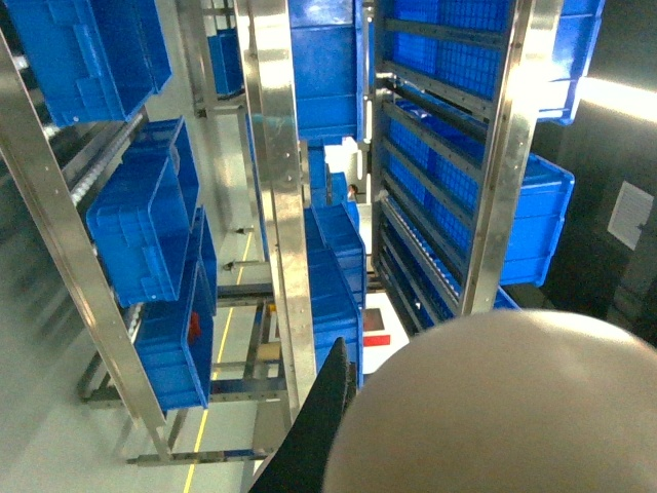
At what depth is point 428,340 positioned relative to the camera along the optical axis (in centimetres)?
8.2

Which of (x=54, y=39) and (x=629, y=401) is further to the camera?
(x=54, y=39)

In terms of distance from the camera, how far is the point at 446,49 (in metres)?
1.32

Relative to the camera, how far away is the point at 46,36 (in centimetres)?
90.1

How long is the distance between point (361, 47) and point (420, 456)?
91.5 cm

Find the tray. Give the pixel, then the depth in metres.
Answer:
(331, 293), 1.411 metres

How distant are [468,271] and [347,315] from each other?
394 millimetres

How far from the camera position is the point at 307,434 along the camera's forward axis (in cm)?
7.8

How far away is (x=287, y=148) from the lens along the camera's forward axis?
95.9 cm

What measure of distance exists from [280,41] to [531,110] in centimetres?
56.2

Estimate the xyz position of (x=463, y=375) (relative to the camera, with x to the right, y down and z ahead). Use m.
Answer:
(0.021, 0.020, 0.071)

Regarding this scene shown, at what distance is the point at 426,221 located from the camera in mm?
1554

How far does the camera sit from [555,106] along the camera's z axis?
3.296 feet

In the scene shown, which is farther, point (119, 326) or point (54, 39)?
point (119, 326)

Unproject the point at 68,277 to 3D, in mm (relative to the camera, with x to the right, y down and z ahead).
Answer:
(-724, 54, 1104)

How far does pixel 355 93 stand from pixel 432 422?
948mm

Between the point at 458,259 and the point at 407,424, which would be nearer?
the point at 407,424

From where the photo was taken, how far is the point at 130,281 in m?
1.22
